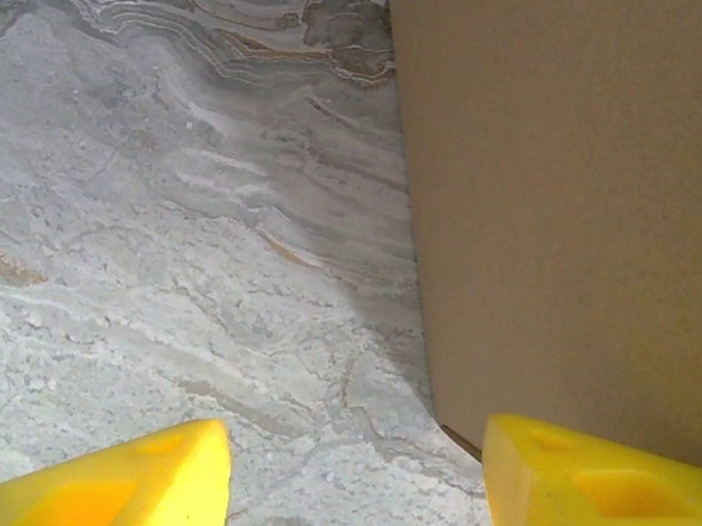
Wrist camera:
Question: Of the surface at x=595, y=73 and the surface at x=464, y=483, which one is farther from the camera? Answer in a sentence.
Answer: The surface at x=464, y=483 is farther.

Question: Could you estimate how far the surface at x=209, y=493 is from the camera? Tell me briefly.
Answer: Roughly 84 mm.

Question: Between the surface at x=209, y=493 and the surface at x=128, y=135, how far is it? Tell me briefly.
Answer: Just about 150 mm.

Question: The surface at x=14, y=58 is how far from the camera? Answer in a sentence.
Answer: The depth is 190 mm.

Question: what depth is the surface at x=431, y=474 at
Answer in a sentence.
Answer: It's 206 mm away.

